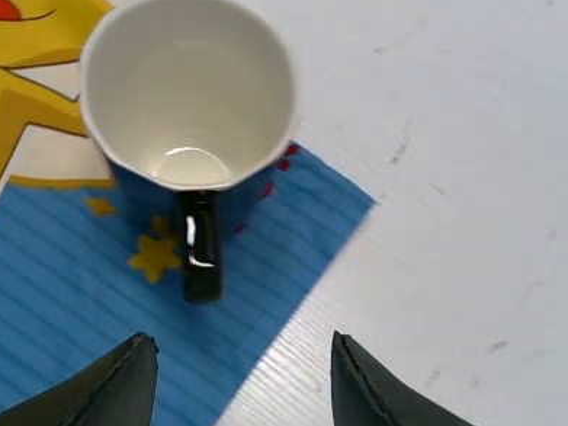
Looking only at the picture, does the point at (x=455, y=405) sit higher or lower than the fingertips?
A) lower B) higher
A
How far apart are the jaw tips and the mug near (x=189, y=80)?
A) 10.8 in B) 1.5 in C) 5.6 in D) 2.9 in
C
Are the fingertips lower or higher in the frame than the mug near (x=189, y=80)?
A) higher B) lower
B
